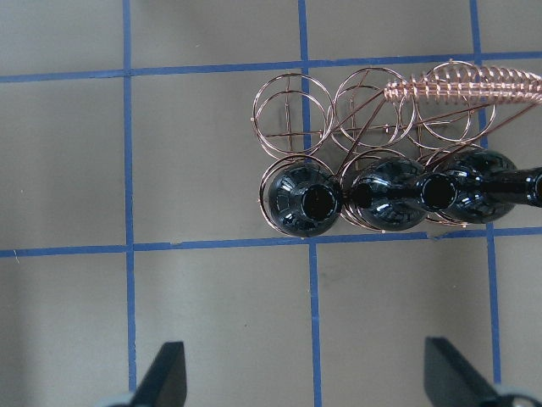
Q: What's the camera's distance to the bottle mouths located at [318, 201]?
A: Approximately 269 mm
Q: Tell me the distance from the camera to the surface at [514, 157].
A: Approximately 520 mm
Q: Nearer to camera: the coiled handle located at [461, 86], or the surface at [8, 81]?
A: The coiled handle located at [461, 86]
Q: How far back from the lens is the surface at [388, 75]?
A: Approximately 527 mm
